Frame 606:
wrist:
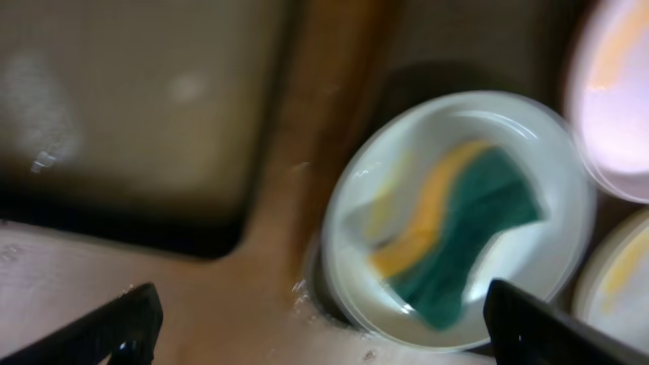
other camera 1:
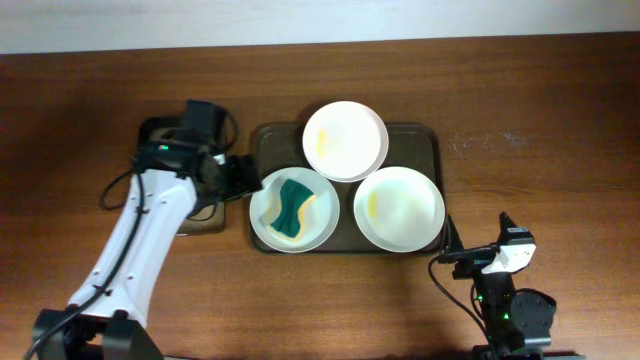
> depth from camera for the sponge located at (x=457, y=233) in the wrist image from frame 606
The sponge located at (x=457, y=233) in the wrist image from frame 606 sits about 20.7 centimeters away.
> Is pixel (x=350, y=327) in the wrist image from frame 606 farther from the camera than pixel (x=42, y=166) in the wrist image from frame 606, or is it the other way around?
It's pixel (x=350, y=327) in the wrist image from frame 606.
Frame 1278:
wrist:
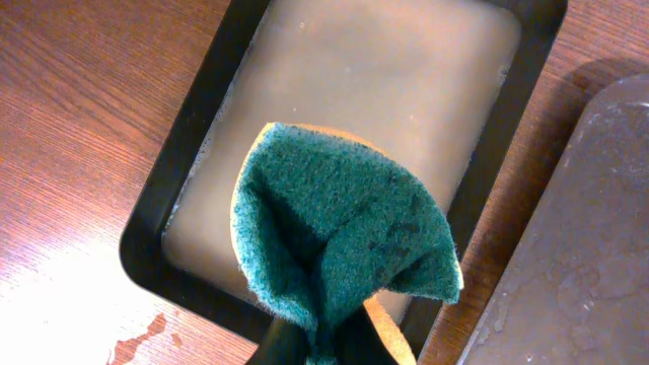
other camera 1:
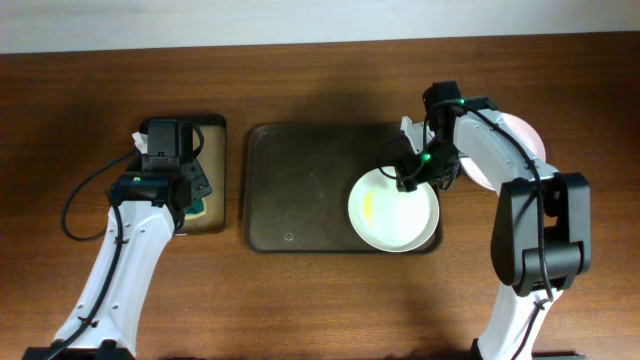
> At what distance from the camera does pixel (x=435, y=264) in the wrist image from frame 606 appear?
I'd say 21.2 centimeters.
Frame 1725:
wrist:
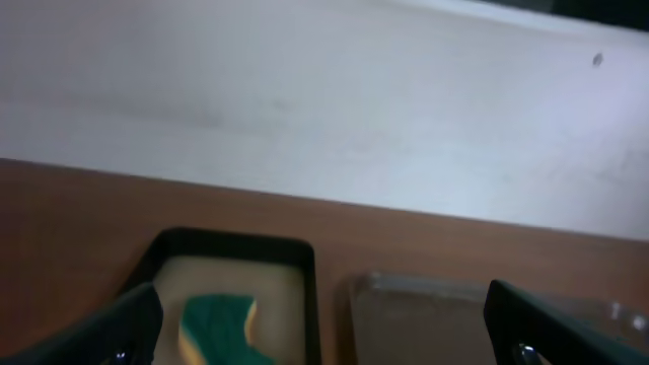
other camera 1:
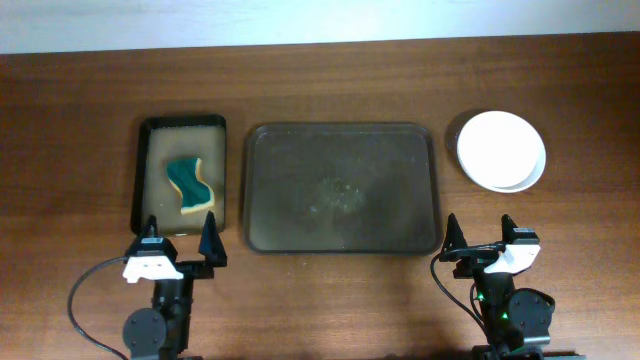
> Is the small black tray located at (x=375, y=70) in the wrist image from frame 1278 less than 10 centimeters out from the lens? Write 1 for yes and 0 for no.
0
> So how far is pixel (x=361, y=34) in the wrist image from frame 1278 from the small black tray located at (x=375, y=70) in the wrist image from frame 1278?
Close to 2.8 centimeters.
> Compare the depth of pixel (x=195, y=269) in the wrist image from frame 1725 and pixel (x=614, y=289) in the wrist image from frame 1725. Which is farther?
I'd go with pixel (x=614, y=289) in the wrist image from frame 1725.
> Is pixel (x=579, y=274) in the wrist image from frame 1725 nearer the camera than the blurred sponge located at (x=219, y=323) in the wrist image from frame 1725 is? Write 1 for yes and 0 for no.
0
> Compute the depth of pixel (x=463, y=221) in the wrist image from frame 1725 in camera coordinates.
It's roughly 66.1 centimeters from the lens.
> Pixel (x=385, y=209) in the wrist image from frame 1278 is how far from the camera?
It's 7.3 centimeters away.
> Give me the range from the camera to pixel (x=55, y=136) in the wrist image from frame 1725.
57.7 centimeters or so.
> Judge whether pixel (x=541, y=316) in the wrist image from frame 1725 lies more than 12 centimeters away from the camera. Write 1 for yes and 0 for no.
0
